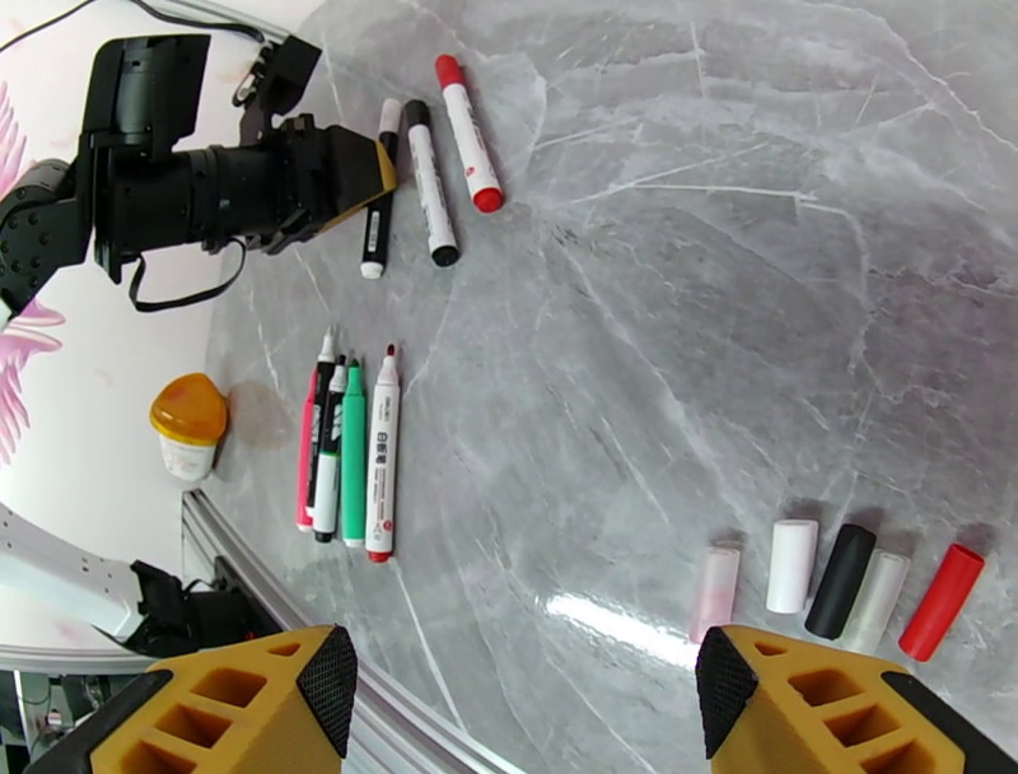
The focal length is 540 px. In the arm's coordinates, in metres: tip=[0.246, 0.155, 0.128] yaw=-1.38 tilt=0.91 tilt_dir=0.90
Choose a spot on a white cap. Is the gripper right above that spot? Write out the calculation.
White cap: pixel (793, 554)
Going straight down, the gripper lands at: (736, 565)
Error right in the image ≈ 0.023 m
Error up in the image ≈ 0.005 m
Image right, in the arm's axes = (cos(yaw), sin(yaw)) = (cos(-1.38), sin(-1.38)) = (0.190, -0.982)
Image up, in the arm's axes = (-sin(yaw), cos(yaw)) = (0.982, 0.190)
Move = error right × image right + error up × image up = 0.023 × (0.190, -0.982) + 0.005 × (0.982, 0.190) = (0.009, -0.022) m
Target = tip + move = (0.246, 0.155) + (0.009, -0.022) = (0.255, 0.133) m
Distance to move = √(0.009² + (-0.022)²) = 0.024 m
Lined up (within 0.02 m)? 0.024 ≥ 0.02, so no
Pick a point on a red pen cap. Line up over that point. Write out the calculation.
Red pen cap: pixel (960, 570)
Going straight down, the gripper lands at: (736, 565)
Error right in the image ≈ 0.086 m
Error up in the image ≈ -0.004 m
Image right, in the arm's axes = (cos(yaw), sin(yaw)) = (cos(-1.38), sin(-1.38)) = (0.190, -0.982)
Image up, in the arm's axes = (-sin(yaw), cos(yaw)) = (0.982, 0.190)
Move = error right × image right + error up × image up = 0.086 × (0.190, -0.982) + (-0.004) × (0.982, 0.190) = (0.012, -0.085) m
Target = tip + move = (0.246, 0.155) + (0.012, -0.085) = (0.258, 0.070) m
Distance to move = √(0.012² + (-0.085)²) = 0.086 m
Lined up before the move (within 0.02 m)? 0.086 ≥ 0.02, so no
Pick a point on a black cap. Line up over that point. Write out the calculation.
Black cap: pixel (415, 111)
Going straight down, the gripper lands at: (736, 565)
Error right in the image ≈ -0.186 m
Error up in the image ≈ 0.278 m
Image right, in the arm's axes = (cos(yaw), sin(yaw)) = (cos(-1.38), sin(-1.38)) = (0.190, -0.982)
Image up, in the arm's axes = (-sin(yaw), cos(yaw)) = (0.982, 0.190)
Move = error right × image right + error up × image up = -0.186 × (0.190, -0.982) + 0.278 × (0.982, 0.190) = (0.238, 0.235) m
Target = tip + move = (0.246, 0.155) + (0.238, 0.235) = (0.484, 0.390) m
Distance to move = √(0.238² + 0.235²) = 0.334 m
Lined up before the move (within 0.02 m)? 0.334 ≥ 0.02, so no
